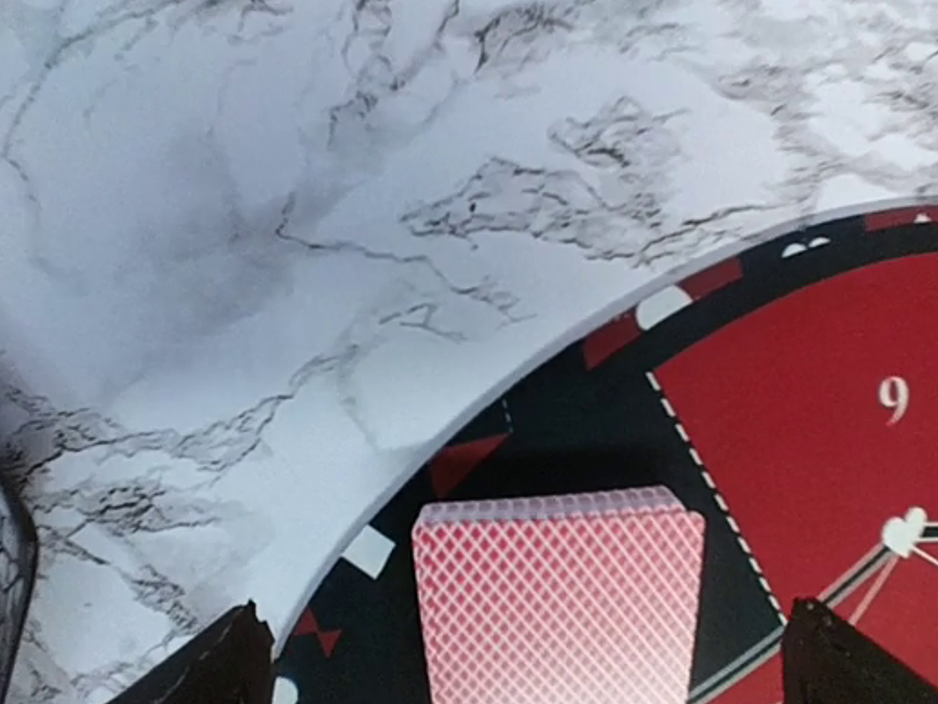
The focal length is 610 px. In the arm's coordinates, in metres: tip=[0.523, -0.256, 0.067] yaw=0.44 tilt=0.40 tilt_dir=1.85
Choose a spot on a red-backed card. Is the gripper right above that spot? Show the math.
Red-backed card: at (557, 601)
Spot straight below the gripper: (514, 557)
Offset right in the image ≈ 0.010 m
Offset up in the image ≈ -0.011 m
Image right, in the arm's axes = (cos(yaw), sin(yaw)) = (cos(0.44), sin(0.44)) = (0.905, 0.426)
Image up, in the arm's axes = (-sin(yaw), cos(yaw)) = (-0.426, 0.905)
Move = offset right × image right + offset up × image up = 0.010 × (0.905, 0.426) + (-0.011) × (-0.426, 0.905) = (0.014, -0.006) m
Goal = tip + move = (0.523, -0.256) + (0.014, -0.006) = (0.537, -0.262) m
Distance to move = √(0.014² + (-0.006)²) = 0.015 m
Lined up (within 0.02 m)? 0.015 < 0.02, so yes
